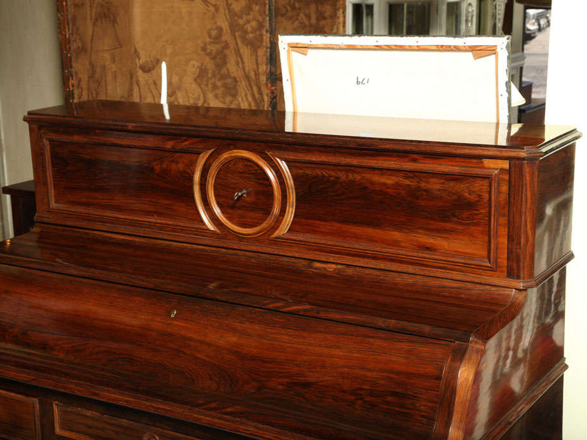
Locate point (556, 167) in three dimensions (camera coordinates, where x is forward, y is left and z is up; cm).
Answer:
(191, -66, 13)

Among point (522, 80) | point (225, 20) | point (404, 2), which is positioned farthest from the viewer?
point (522, 80)

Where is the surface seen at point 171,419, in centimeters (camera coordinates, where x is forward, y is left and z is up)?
(201, 33, -53)

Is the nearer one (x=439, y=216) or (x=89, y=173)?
(x=439, y=216)

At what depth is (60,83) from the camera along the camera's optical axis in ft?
13.8

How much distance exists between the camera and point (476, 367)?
5.35 ft

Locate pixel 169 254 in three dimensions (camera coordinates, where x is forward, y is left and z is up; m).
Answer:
(2.26, 0.37, -0.10)

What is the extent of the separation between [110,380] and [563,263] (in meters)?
1.28

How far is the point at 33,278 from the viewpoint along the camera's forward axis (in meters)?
2.29

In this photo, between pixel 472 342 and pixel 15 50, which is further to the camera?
pixel 15 50

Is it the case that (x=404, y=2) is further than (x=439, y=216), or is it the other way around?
(x=404, y=2)

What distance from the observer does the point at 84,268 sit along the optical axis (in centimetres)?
219

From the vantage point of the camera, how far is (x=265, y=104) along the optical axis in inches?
139

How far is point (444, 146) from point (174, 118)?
913 millimetres

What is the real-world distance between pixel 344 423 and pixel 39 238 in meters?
1.26

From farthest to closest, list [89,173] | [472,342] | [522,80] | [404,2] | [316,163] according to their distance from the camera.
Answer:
[522,80]
[404,2]
[89,173]
[316,163]
[472,342]

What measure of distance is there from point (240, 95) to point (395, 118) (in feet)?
4.96

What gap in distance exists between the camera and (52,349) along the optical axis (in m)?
2.23

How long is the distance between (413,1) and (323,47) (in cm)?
230

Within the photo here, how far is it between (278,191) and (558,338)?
35.9 inches

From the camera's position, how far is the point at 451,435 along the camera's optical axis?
1.62 meters

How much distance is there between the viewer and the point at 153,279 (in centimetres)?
208

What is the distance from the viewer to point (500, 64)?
76.5 inches
